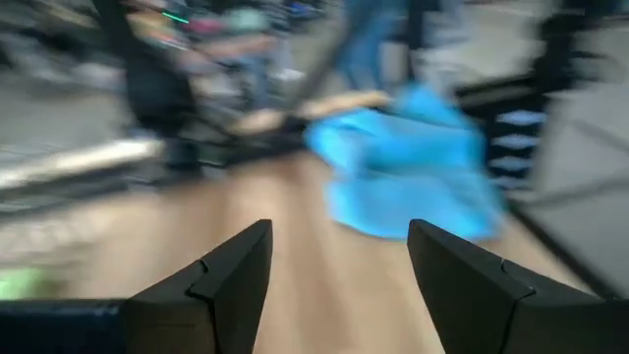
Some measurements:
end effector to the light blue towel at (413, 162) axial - 26.6 centimetres
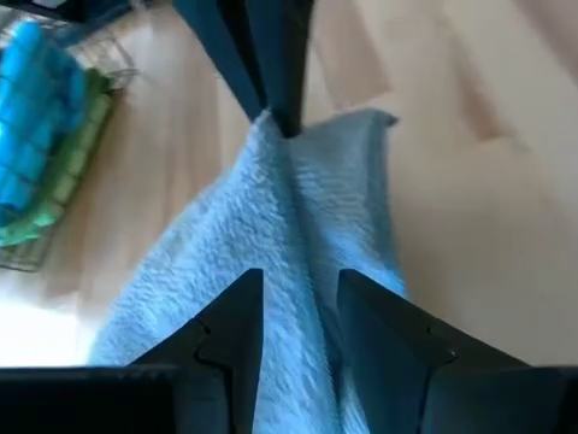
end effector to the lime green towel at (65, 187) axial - 24.3 centimetres
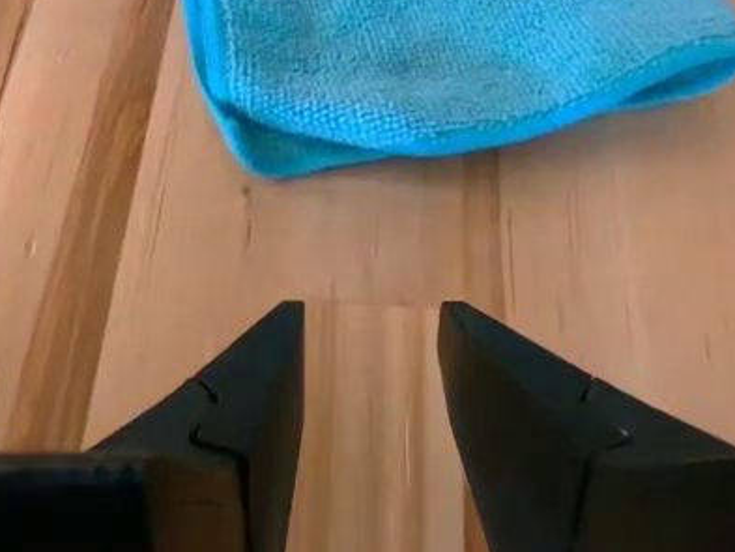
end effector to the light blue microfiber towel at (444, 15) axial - 8.3 centimetres
